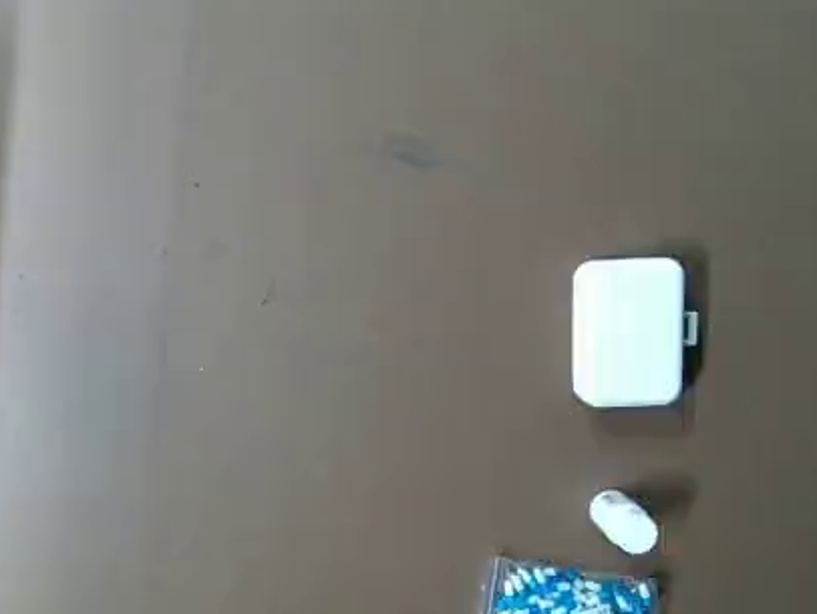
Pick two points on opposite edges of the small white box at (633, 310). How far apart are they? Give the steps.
Physical size ≈ 10.7 cm
Opposite edges: (633, 258), (633, 405)
Size in the image = 405 - 258 = 147 px
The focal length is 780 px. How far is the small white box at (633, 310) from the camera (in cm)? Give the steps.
Depth = focal length × physical size / size in the image = 780 × 10.7 / 147 = 56.8 cm
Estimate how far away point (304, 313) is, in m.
0.602
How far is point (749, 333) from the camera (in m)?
0.593
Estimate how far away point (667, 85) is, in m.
0.570
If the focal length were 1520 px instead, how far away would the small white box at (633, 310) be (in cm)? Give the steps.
Depth = focal length × physical size / size in the image = 1520 × 10.7 / 147 = 110.6 cm
